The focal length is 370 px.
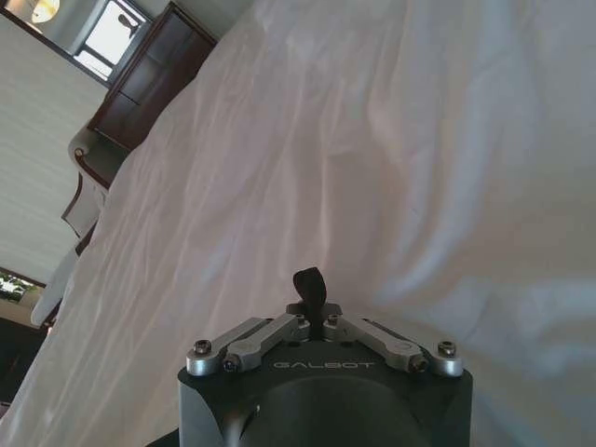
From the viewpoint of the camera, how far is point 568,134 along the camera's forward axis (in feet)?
0.611

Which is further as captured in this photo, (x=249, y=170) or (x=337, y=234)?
(x=249, y=170)

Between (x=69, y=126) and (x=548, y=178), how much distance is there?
3.836m

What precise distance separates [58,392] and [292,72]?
0.636 meters

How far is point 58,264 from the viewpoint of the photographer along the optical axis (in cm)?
396.0

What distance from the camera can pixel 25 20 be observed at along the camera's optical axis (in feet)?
9.018

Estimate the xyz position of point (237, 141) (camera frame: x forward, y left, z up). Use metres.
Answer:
(0.547, 0.084, 0.128)

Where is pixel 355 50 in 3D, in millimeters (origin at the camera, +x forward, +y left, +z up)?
(404, -68, 196)

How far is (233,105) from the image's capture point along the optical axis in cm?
67.7

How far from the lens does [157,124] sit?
1.330 meters

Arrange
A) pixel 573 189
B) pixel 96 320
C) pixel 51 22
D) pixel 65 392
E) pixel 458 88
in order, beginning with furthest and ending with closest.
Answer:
pixel 51 22 → pixel 96 320 → pixel 65 392 → pixel 458 88 → pixel 573 189

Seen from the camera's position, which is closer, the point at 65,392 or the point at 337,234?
the point at 337,234

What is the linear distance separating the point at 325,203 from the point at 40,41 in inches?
138.57

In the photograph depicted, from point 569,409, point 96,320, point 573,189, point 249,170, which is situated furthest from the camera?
point 96,320

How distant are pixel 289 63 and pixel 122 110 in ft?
8.889

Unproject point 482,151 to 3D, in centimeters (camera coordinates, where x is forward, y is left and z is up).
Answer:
(21.9, -11.4, 4.6)

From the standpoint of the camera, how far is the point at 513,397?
0.505ft

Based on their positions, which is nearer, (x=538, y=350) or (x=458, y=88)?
(x=538, y=350)

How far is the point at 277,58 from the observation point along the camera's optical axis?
619mm

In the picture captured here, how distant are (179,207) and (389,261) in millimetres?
444

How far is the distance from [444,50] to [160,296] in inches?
15.94

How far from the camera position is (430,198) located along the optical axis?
0.766 ft

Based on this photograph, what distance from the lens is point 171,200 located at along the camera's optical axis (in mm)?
648
